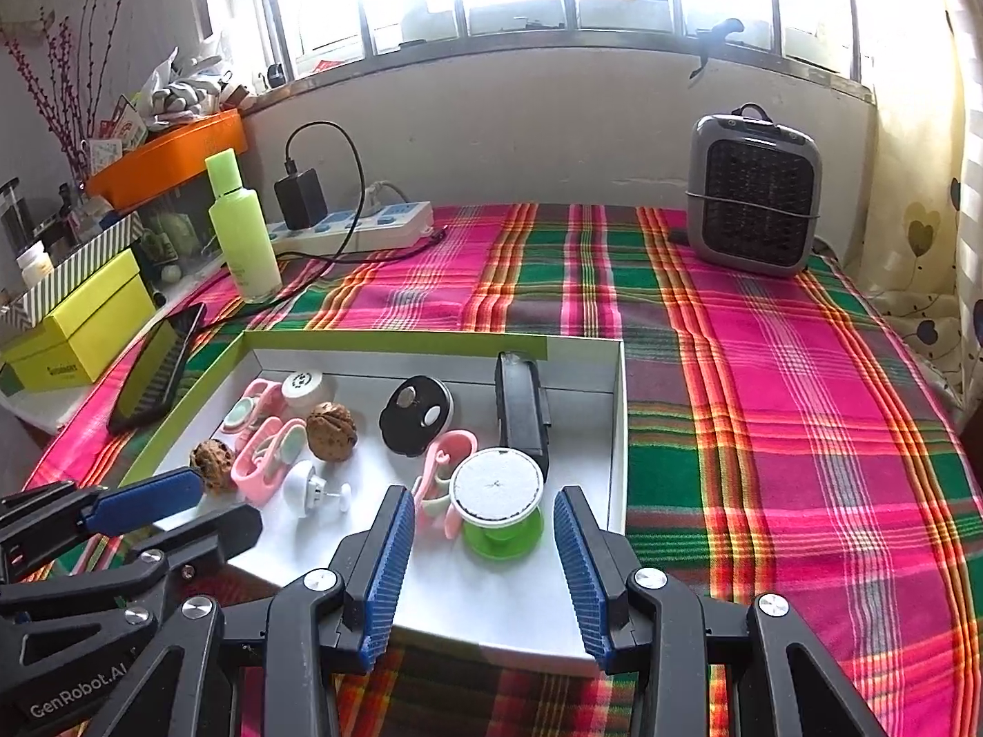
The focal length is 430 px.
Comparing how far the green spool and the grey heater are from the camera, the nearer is the green spool.
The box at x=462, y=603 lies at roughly 14.9cm from the camera.
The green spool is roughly 3.1cm across.
